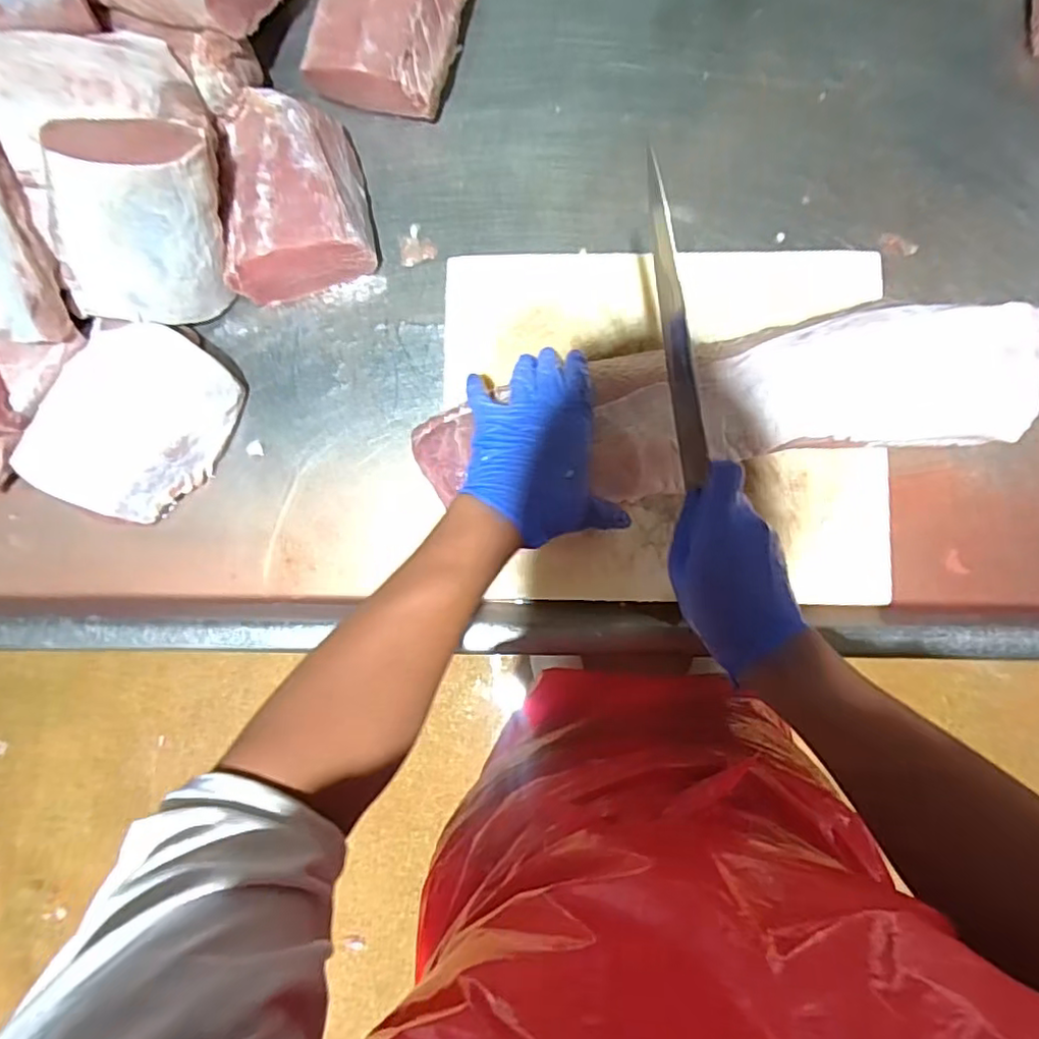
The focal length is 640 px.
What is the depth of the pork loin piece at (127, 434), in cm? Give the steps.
Edge pixels: (186, 334), (86, 510)
True size ≈ 18.0 cm
Apparent size = √((186 - 86)² + (510 - 334)²) = 202 px
Depth = focal length × true size / apparent size = 640 × 18.0 / 202 = 57.0 cm
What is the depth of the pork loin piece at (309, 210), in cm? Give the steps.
Edge pixels: (263, 87), (263, 306)
True size ≈ 19.6 cm
Apparent size = 306 - 87 = 219 px
Depth = focal length × true size / apparent size = 640 × 19.6 / 219 = 57.3 cm
